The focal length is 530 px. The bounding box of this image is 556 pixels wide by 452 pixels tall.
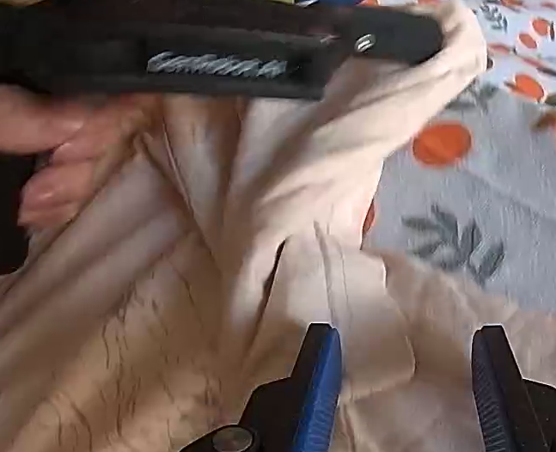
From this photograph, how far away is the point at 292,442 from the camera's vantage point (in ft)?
0.262

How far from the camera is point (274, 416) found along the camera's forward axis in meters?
0.087

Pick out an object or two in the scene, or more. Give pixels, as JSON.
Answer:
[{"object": "garment", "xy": [238, 241]}]

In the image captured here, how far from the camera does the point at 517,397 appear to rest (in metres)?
0.082

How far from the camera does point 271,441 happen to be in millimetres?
81
